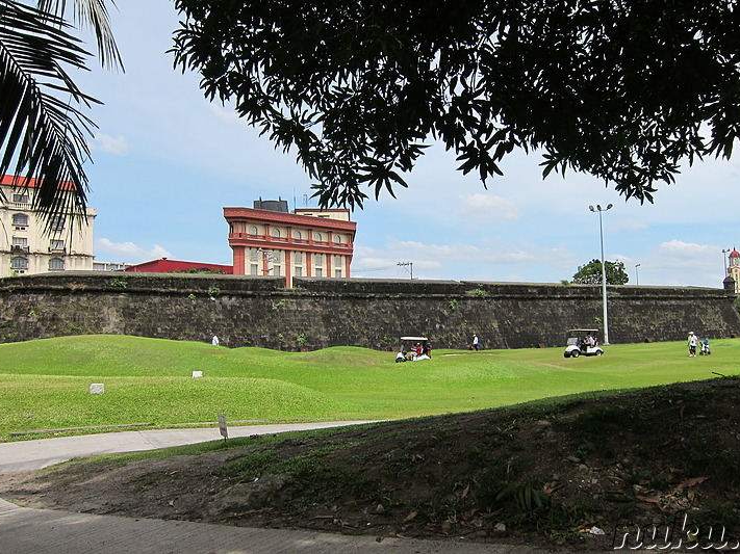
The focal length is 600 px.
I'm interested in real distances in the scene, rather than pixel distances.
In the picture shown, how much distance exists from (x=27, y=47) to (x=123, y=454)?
564cm

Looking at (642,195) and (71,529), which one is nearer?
(71,529)

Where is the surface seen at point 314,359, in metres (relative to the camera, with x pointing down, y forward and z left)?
(2.80, 20.63, 1.87)

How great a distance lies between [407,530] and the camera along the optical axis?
359 cm

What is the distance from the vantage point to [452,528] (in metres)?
3.52

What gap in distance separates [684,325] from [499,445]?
4122 centimetres

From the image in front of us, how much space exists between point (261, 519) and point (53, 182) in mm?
2740

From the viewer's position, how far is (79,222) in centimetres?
457

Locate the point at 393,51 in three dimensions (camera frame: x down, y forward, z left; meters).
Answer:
(-1.33, 3.55, -0.14)

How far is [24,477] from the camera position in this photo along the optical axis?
6922 mm

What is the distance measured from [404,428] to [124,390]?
9.46 meters

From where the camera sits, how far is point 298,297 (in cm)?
3019

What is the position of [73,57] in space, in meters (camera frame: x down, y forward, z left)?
(-1.54, 4.28, 2.08)

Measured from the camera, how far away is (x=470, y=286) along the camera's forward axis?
3459cm

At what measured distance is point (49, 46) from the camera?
13.7 feet

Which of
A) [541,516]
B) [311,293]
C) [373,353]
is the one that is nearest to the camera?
[541,516]

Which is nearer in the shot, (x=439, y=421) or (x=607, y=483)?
(x=607, y=483)

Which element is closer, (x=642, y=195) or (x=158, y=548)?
(x=158, y=548)

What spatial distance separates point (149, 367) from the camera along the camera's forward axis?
19.2m

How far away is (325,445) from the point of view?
5.95m

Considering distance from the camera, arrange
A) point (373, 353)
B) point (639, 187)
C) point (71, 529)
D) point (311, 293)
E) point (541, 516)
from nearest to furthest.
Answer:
point (541, 516) < point (71, 529) < point (639, 187) < point (373, 353) < point (311, 293)

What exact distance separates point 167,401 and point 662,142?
11.5 meters

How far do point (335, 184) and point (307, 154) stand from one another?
33 cm
